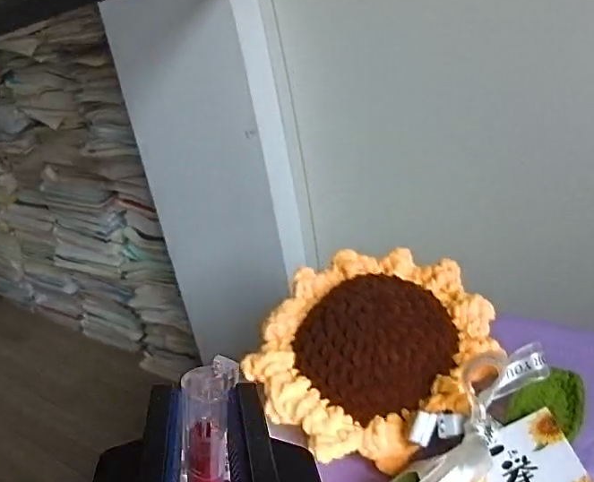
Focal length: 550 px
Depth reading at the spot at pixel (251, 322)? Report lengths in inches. roughly 36.3 inches
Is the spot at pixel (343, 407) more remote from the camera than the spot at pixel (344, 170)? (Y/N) N
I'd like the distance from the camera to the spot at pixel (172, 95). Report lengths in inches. roughly 29.5 inches
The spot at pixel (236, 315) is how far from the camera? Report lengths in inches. roughly 36.8 inches
